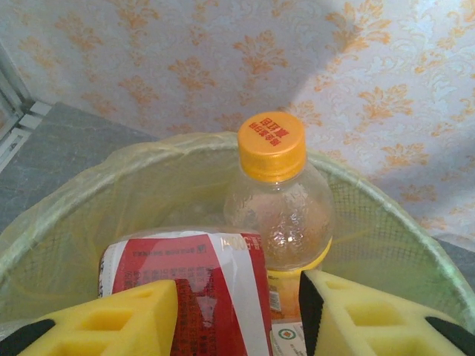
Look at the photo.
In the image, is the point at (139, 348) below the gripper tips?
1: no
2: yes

2

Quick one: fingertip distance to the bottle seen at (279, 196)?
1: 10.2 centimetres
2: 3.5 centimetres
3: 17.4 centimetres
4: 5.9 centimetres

4

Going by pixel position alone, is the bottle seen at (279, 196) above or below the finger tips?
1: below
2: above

2

